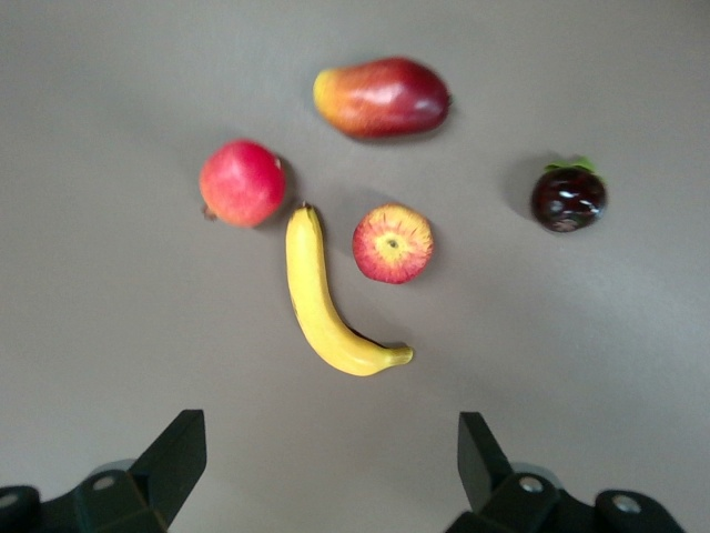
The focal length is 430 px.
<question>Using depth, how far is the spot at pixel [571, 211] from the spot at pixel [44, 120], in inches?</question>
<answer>21 inches</answer>
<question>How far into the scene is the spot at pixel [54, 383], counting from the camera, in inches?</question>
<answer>21 inches</answer>
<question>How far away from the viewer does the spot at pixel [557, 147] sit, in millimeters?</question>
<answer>401 millimeters</answer>
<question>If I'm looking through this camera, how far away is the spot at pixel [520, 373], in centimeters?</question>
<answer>45 centimeters</answer>
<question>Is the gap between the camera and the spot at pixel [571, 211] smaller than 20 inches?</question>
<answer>Yes</answer>
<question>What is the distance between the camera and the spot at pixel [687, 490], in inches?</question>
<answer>18 inches</answer>
